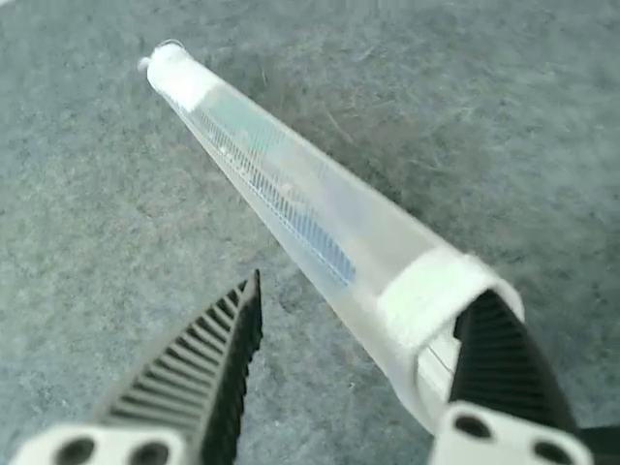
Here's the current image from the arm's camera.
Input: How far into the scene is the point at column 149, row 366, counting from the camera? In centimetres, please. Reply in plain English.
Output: The point at column 149, row 366 is at a depth of 9.5 cm.
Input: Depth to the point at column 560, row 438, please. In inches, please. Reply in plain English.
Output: In camera coordinates, the point at column 560, row 438 has a depth of 2.8 in.
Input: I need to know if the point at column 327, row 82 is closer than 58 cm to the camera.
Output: Yes.
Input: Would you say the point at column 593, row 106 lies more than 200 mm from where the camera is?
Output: Yes.
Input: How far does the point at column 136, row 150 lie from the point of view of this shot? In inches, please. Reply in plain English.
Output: The camera sees the point at column 136, row 150 at a depth of 12.9 in.
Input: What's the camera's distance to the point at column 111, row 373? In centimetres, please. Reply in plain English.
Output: The distance from the camera to the point at column 111, row 373 is 29.3 cm.
